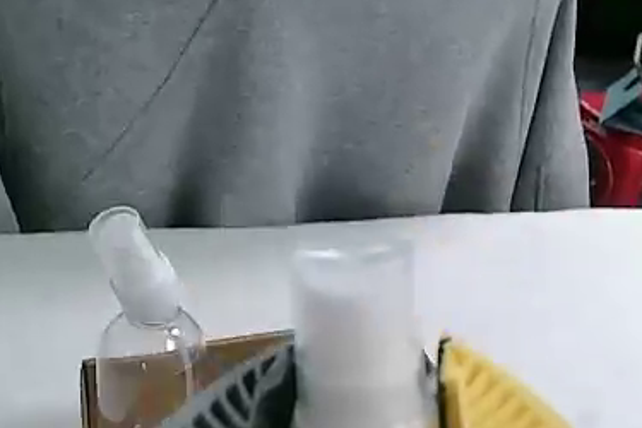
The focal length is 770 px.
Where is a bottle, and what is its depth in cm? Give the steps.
Location: (149, 368)
Edges: (101, 335), (201, 331)
Size in the image = sqrt((201 - 101)**2 + (335 - 331)**2) = 100 px
Actual size ~ 3.9 cm
Depth = focal length * actual size / size in the image = 770 * 3.9 / 100 = 30.0 cm
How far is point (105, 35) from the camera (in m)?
0.470
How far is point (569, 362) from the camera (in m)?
0.469
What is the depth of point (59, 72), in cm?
47.4
